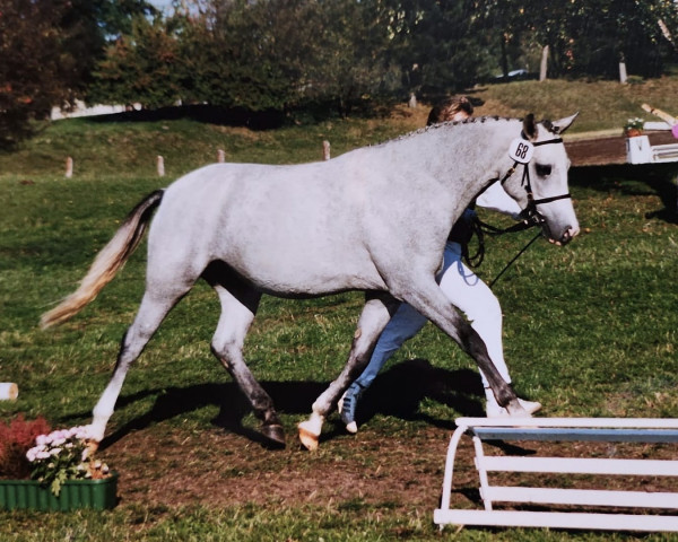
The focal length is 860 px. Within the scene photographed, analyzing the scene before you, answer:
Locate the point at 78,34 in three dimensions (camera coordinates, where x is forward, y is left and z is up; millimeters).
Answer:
(47094, 14310, 13006)

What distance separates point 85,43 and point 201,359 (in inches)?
1578

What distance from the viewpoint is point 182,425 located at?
8.25m

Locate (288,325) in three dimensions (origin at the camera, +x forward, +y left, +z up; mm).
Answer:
(12750, 748, -815)

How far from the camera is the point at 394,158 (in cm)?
653

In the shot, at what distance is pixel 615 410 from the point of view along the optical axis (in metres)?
7.79

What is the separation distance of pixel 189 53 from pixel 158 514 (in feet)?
137

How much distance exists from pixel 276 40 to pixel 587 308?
129 ft

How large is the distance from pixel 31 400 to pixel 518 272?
7869 mm

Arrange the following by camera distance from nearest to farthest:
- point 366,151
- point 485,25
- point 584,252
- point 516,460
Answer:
1. point 516,460
2. point 366,151
3. point 584,252
4. point 485,25

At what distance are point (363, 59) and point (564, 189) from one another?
1861 inches

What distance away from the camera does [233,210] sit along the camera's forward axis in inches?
274

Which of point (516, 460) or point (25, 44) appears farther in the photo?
point (25, 44)

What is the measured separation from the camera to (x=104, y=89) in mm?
45219

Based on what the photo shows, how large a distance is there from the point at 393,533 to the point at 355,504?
68 cm

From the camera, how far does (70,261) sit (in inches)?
816

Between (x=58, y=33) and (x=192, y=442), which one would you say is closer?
(x=192, y=442)

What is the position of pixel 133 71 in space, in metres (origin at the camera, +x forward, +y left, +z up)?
(44.91, 10.74, 10.45)

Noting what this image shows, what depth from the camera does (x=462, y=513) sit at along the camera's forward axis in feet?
16.5

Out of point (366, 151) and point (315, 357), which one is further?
point (315, 357)

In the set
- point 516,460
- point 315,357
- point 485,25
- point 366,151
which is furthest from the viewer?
point 485,25

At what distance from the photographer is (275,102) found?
150ft

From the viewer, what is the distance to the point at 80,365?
11578mm
